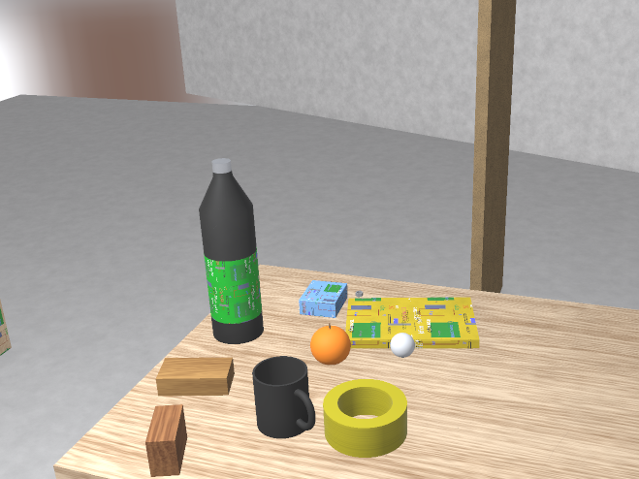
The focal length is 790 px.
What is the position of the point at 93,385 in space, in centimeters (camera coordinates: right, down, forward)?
(-75.0, 48.5, 263.0)

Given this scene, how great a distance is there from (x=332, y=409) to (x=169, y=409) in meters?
0.222

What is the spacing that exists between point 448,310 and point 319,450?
415mm

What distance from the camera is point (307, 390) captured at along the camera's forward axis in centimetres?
109.9

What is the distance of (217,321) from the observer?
4.374ft

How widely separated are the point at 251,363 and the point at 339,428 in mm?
278

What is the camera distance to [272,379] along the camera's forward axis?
114.1 centimetres

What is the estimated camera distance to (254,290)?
4.334 ft

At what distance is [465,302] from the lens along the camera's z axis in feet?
4.604

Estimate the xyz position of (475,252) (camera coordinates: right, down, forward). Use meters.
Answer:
(0.509, 0.043, 2.557)

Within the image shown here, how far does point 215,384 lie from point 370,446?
0.909 feet

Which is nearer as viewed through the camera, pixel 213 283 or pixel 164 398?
pixel 164 398

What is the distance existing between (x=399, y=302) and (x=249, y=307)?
0.278 metres

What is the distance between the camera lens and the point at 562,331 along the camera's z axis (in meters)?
1.324

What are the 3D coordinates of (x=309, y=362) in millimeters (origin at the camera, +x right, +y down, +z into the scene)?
(-16, 199, 1275)

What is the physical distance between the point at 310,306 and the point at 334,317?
46mm

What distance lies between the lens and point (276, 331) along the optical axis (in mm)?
1373

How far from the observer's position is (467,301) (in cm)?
140.6

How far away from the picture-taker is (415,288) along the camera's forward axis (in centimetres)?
149.7
